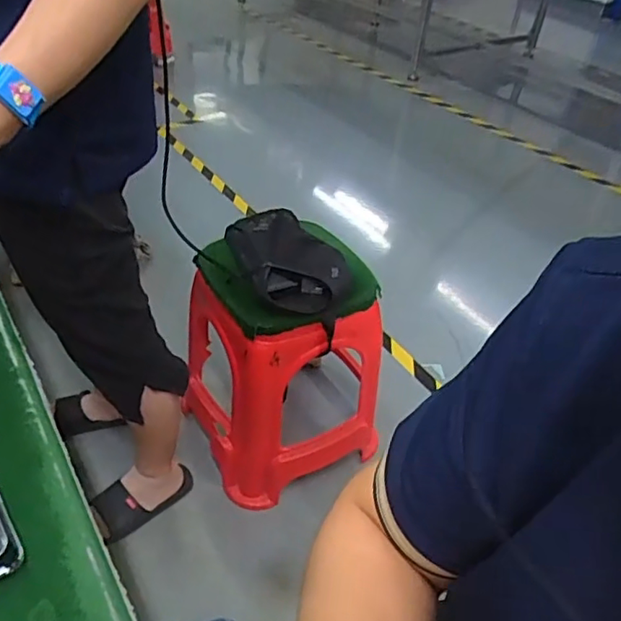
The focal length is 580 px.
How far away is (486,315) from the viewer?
2.593 meters

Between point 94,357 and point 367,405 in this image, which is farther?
point 367,405

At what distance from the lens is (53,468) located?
0.349 m

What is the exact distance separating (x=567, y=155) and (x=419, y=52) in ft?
2.749

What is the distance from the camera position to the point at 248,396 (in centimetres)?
102.3

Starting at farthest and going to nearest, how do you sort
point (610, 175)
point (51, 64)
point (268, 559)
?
point (610, 175), point (268, 559), point (51, 64)

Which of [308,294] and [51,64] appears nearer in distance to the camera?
[51,64]

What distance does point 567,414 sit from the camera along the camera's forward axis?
22.3 centimetres

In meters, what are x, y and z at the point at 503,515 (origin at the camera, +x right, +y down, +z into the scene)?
(0.083, 0.089, 0.253)

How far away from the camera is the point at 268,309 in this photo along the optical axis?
926 mm

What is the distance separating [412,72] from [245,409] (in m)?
1.902

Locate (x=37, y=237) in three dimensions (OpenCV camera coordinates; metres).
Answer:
(-0.330, -0.088, 0.687)

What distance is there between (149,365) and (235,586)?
17.81 inches

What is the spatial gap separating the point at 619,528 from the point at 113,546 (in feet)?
3.280

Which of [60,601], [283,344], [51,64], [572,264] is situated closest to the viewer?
[572,264]

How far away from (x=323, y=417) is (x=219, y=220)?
0.958 metres

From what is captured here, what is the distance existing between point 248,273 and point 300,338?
0.138m

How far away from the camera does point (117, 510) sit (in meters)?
1.067

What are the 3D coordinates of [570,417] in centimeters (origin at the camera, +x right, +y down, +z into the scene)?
(9.7, 4.0, 22.2)

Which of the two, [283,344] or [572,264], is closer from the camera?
[572,264]

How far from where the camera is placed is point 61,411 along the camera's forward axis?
4.137ft

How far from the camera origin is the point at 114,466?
1.158 metres

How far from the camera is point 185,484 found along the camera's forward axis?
1151 millimetres
